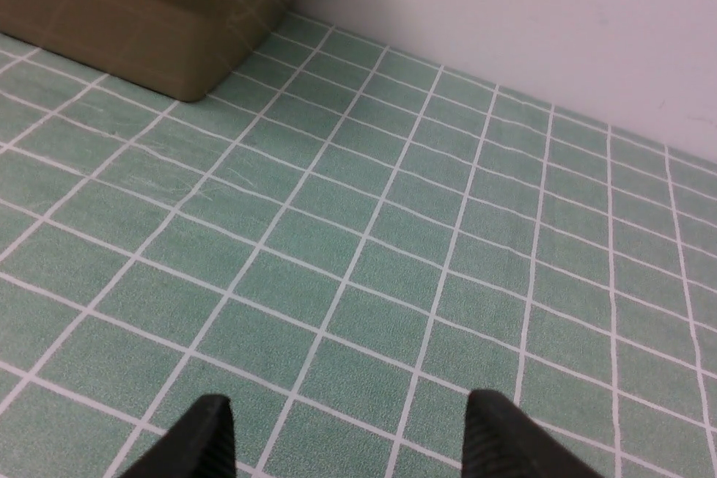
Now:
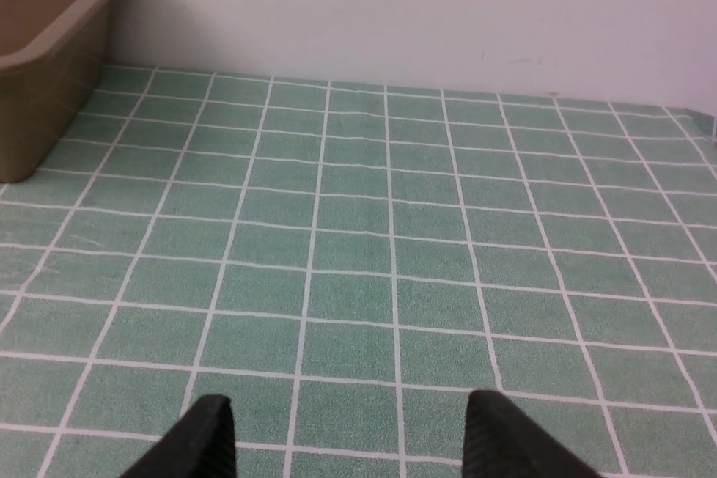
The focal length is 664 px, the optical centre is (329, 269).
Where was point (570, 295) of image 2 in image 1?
[705, 375]
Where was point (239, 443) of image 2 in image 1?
[349, 420]
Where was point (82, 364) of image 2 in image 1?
[219, 295]
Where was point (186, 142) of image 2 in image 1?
[348, 108]
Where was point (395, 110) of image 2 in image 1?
[558, 132]
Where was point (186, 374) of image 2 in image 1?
[312, 335]
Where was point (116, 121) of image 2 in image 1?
[286, 68]
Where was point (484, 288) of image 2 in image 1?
[618, 341]
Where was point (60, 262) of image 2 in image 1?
[214, 191]
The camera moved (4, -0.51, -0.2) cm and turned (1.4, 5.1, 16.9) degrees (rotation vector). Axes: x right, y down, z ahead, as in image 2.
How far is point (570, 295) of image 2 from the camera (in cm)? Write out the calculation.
Same point in image 1: (705, 375)
Lens distortion: small
Corrected for the turn = (705, 375) rotated by (-1.4, -5.1, -16.9) degrees = (648, 286)
Parallax in x = 648 − 570 = 78 px
Pixels from centre = 648 − 329 = 319 px
Depth = (focal length × move right − pixels from centre × move ahead) ÷ parallax = (664 × 4 − 319 × (-0.2)) ÷ 78 = (2656 − (-63.8)) ÷ 78 = 2719.8 ÷ 78 = 34.9 cm
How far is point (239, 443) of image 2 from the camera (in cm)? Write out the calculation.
Same point in image 1: (349, 420)
Lens distortion: small
Corrected for the turn = (349, 420) rotated by (-1.4, -5.1, -16.9) degrees = (336, 433)
Parallax in x = 336 − 239 = 97 px
Pixels from centre = 336 − 329 = 7 px
Depth = (focal length × move right − pixels from centre × move ahead) ÷ parallax = (664 × 4 − 7 × (-0.2)) ÷ 97 = (2656 − (-1.4)) ÷ 97 = 2657.4 ÷ 97 = 27.4 cm
